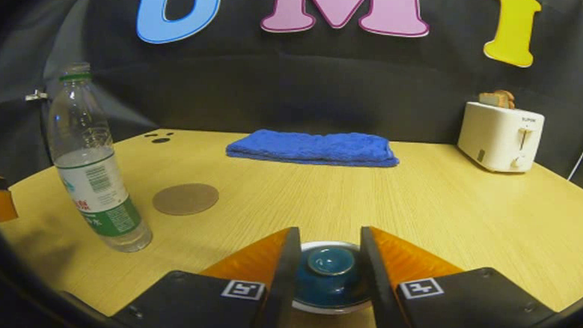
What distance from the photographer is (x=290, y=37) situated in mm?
514

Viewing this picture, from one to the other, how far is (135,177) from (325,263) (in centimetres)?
44.1

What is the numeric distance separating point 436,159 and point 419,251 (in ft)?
1.52

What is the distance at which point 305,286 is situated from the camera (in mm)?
121

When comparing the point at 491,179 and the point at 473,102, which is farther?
the point at 473,102

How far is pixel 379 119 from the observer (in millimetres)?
584

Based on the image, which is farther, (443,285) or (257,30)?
(257,30)

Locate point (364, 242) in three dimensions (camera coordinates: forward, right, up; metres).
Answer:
(0.123, 0.039, -0.051)

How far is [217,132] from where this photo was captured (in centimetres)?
71.9

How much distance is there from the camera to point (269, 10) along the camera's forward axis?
0.48 m

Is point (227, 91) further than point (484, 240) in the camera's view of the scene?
Yes

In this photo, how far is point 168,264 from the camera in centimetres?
19.8

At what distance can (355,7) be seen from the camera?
0.43m

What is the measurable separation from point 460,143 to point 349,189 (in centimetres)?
42.3

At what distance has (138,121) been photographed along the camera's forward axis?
0.78m

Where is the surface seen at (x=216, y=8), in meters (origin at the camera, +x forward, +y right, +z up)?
(0.501, -0.227, 0.467)

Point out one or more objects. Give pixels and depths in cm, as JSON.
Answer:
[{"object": "teacup lid", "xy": [327, 266], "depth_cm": 12.7}]

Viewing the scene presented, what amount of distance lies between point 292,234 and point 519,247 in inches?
10.24
